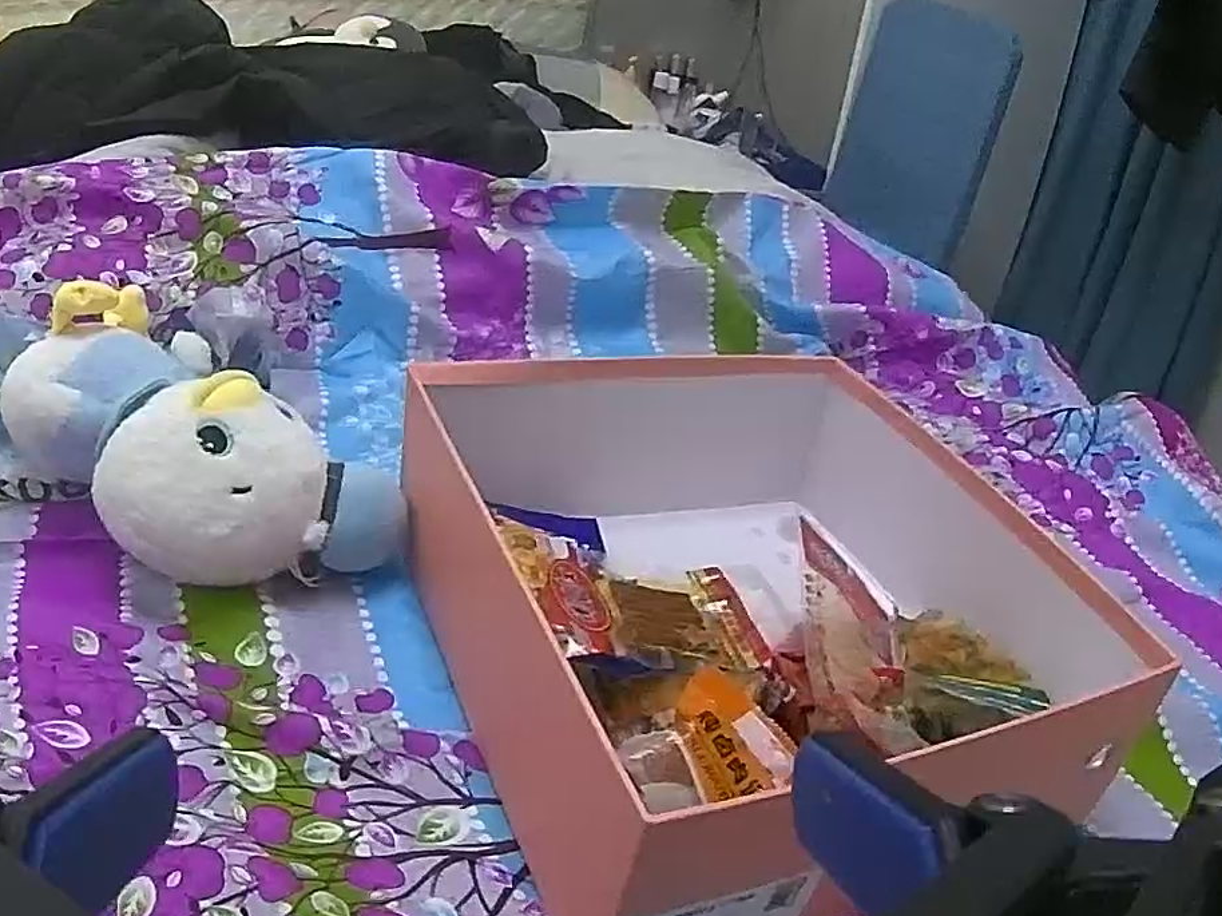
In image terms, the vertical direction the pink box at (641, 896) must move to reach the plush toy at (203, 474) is up.
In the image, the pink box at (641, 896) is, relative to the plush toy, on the right.
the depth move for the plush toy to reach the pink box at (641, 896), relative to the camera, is closer
